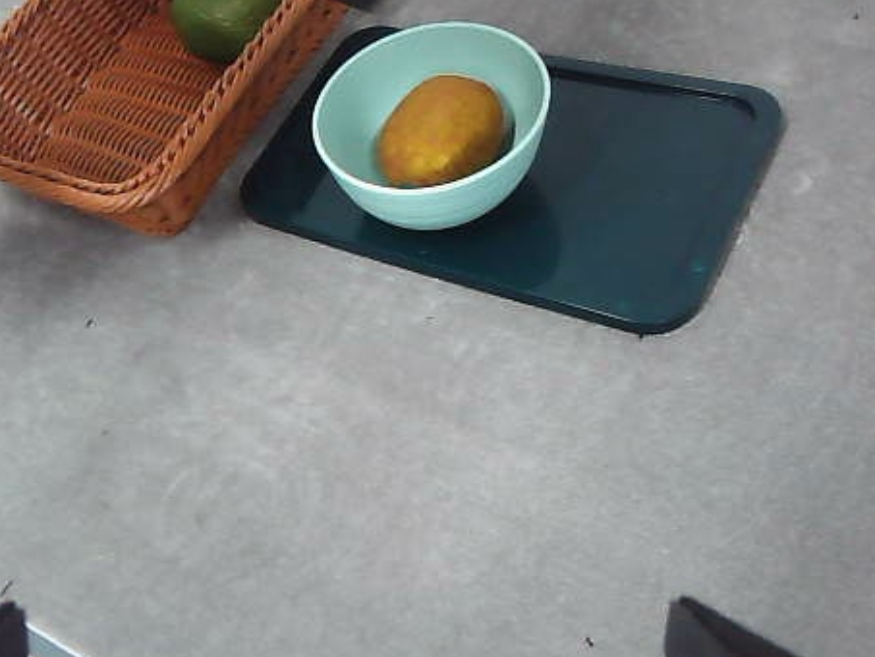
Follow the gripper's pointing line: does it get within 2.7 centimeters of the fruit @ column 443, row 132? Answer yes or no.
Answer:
no
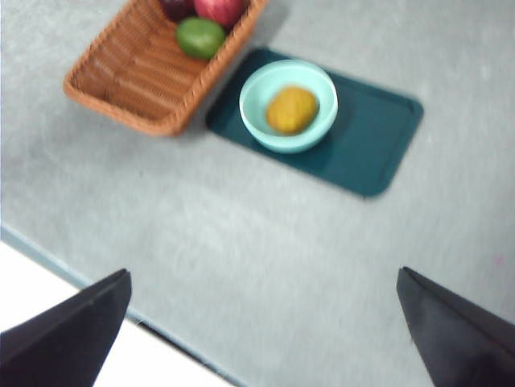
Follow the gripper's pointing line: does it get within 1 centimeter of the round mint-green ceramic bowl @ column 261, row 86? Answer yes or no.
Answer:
no
